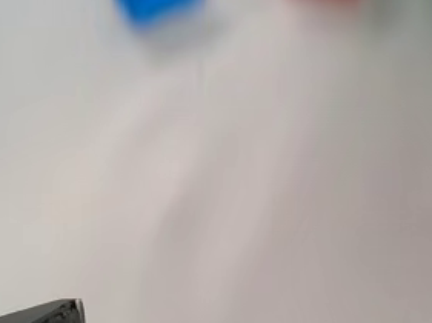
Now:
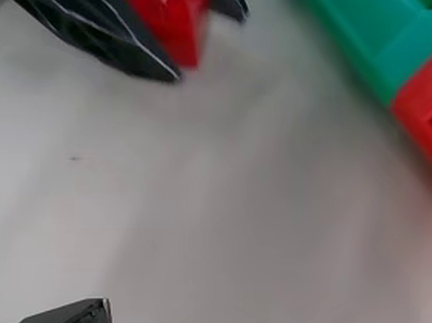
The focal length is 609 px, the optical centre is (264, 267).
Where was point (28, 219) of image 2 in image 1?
[164, 143]
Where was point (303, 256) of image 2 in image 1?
[417, 195]
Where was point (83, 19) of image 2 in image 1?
moved
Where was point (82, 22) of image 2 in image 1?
moved
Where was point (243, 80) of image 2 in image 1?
[372, 16]
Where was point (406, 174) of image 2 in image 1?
out of view
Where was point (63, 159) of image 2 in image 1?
[198, 88]
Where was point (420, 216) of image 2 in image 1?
out of view
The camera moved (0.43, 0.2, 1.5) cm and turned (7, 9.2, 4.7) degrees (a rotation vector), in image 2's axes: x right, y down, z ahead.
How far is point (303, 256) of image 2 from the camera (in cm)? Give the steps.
Match in image 1: (417, 195)
Lens distortion: small
Corrected for the turn = (417, 195) rotated by (-7, -9.2, -4.7) degrees = (312, 263)
Parallax in x = 312 - 303 = 9 px, too small to triangulate
Depth: about 19.9 cm
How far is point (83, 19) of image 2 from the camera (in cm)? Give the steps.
Match in image 1: it moved, so can't triangulate
Depth: about 20.5 cm
